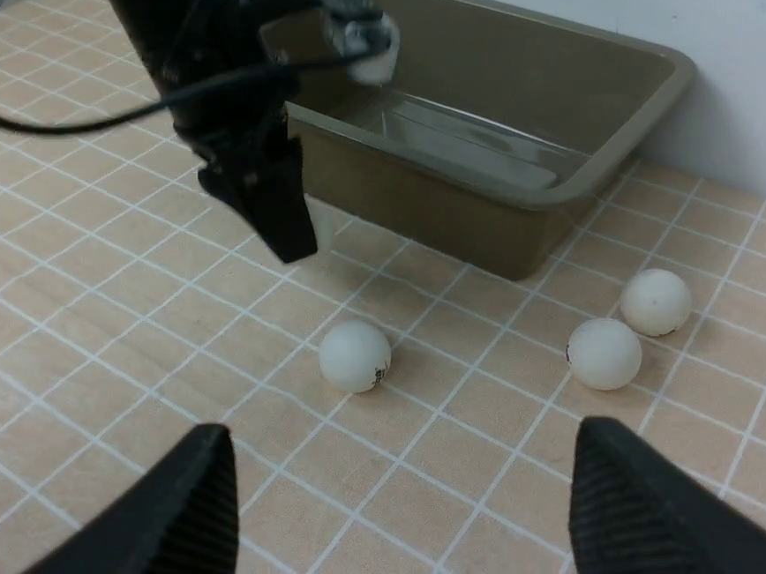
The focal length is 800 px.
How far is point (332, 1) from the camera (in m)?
0.38
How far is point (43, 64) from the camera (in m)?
0.76
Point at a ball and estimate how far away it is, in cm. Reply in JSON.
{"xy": [602, 352], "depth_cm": 42.8}
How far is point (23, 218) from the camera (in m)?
0.58
